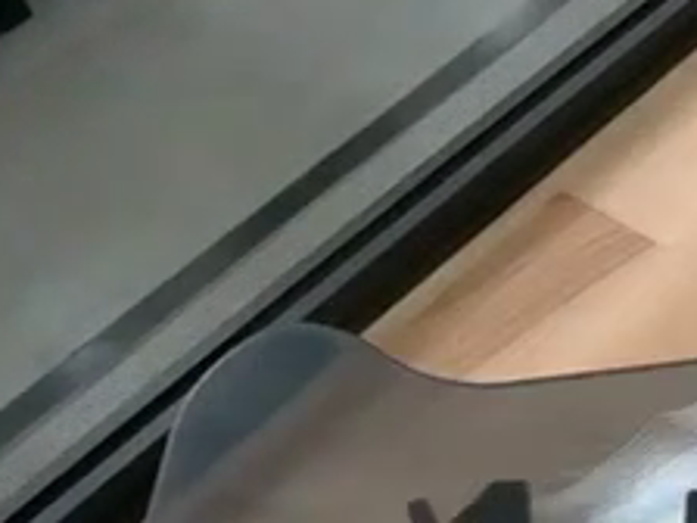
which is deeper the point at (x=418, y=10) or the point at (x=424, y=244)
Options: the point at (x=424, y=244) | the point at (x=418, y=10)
the point at (x=418, y=10)
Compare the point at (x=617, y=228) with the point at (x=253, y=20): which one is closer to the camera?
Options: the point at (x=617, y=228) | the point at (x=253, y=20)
the point at (x=617, y=228)
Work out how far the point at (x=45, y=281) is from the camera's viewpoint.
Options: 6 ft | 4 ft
6 ft
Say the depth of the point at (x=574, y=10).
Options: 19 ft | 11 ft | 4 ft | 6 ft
6 ft
